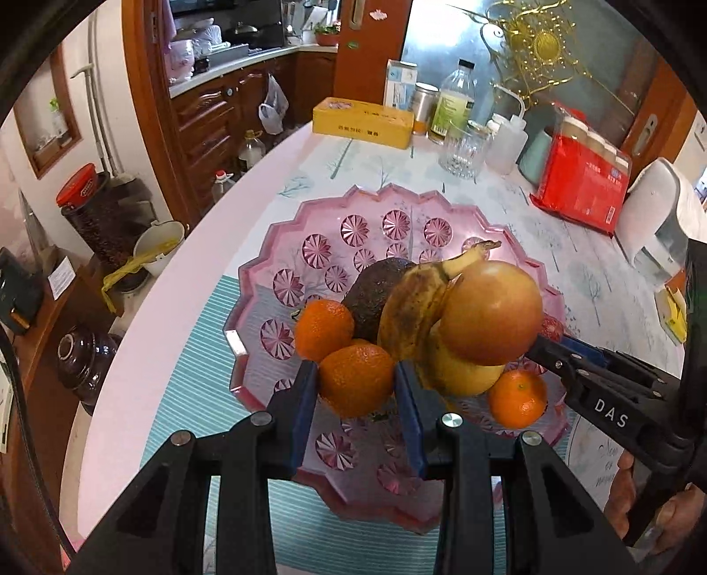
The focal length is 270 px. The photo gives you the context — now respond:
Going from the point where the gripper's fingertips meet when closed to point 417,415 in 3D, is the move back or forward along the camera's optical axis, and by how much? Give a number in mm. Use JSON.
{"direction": "back", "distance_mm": 47}

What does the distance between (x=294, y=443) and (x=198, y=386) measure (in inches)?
6.57

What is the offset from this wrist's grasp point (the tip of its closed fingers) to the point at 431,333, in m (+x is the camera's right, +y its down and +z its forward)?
(0.053, -0.013, 0.043)

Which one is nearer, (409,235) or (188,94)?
(409,235)

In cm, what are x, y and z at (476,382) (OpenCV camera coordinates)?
(8.6, 5.7, 16.9)

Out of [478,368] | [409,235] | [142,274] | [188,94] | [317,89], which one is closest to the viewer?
[478,368]

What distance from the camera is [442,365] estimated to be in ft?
0.573

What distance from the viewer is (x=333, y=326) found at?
0.170m

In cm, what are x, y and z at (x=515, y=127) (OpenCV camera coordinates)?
(31.2, -33.0, 37.2)

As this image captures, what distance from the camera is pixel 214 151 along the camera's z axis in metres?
1.085

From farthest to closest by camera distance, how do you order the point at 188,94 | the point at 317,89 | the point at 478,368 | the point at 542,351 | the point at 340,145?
the point at 317,89, the point at 188,94, the point at 340,145, the point at 478,368, the point at 542,351

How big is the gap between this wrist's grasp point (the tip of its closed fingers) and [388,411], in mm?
73

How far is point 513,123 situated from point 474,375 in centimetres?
49.4

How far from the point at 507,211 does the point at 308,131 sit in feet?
1.255

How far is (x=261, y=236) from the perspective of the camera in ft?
0.930

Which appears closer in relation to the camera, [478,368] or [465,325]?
[465,325]

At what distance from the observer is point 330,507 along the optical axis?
107 millimetres

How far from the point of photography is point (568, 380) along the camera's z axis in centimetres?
10.8

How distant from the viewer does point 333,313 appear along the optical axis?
17.3 centimetres

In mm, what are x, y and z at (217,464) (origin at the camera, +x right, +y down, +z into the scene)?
(-40, 49, 63)

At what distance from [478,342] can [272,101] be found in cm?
176.4

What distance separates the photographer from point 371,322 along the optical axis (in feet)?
0.642

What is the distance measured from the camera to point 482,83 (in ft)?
1.357

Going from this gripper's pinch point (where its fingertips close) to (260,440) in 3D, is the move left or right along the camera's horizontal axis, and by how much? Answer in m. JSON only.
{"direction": "left", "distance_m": 0.027}

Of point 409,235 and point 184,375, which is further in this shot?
point 409,235

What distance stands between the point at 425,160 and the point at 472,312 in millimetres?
396

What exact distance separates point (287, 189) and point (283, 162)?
0.250 feet
